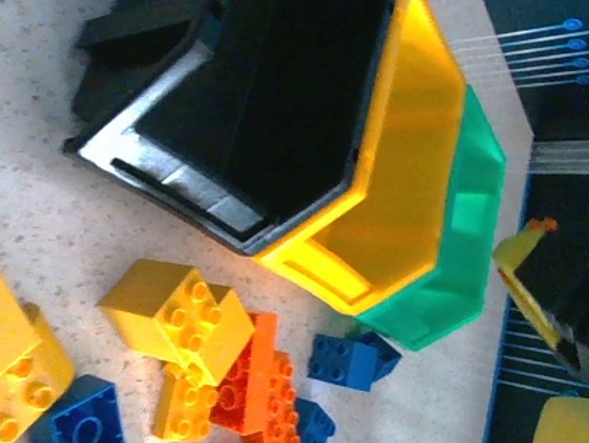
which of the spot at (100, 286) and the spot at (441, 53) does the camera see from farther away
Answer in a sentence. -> That's the spot at (441, 53).
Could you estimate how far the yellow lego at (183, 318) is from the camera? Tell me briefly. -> 24 cm or so.
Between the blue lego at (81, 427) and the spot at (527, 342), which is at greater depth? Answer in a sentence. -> The spot at (527, 342) is further away.
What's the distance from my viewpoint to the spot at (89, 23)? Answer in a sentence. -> The depth is 23 cm.
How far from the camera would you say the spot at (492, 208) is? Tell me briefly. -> Around 49 cm.
